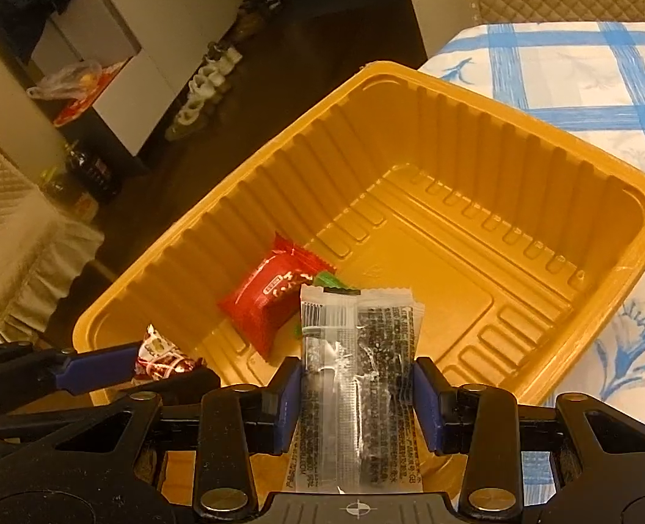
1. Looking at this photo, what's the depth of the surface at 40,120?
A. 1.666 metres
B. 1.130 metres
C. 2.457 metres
A
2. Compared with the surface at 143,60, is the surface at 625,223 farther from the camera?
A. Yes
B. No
B
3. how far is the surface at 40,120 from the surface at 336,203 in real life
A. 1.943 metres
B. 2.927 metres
A
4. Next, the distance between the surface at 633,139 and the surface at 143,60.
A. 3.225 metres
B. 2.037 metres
B
